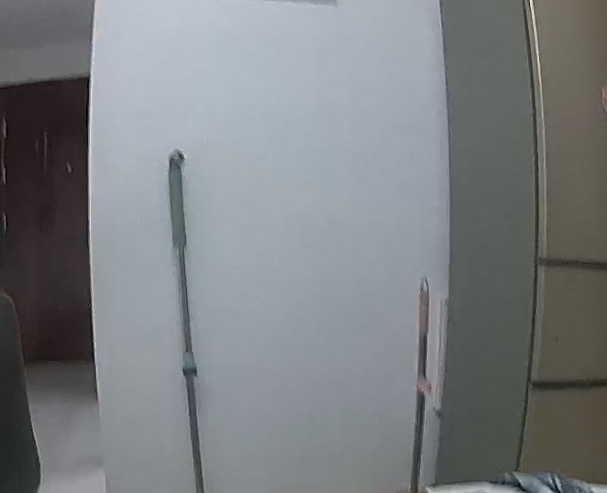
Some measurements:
> What is the distance between the camera and the spot at (362,243)?
Somewhere near 1.50 m.
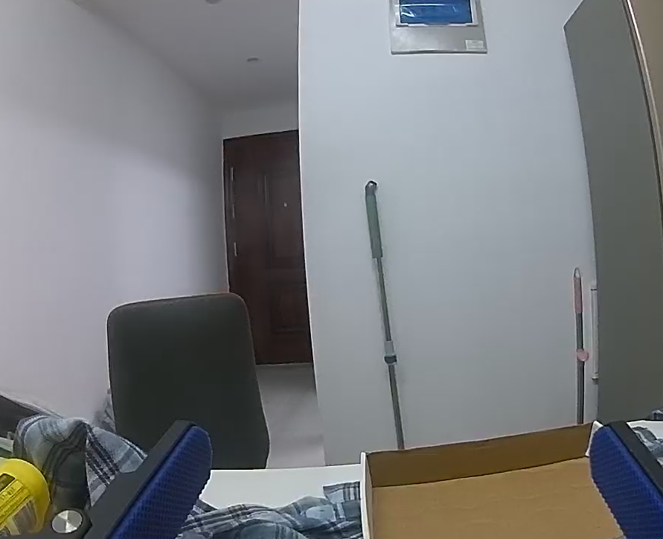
> What is the distance between the camera and the spot at (335,363)?
Somewhere near 1.47 m.
